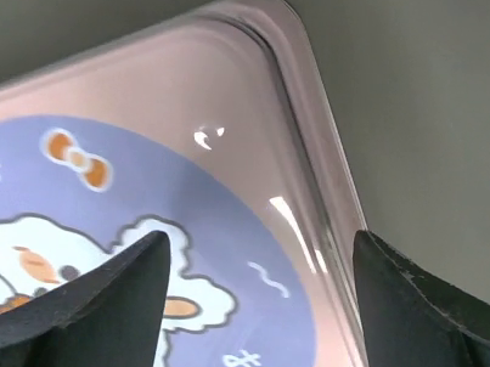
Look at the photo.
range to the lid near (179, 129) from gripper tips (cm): 4
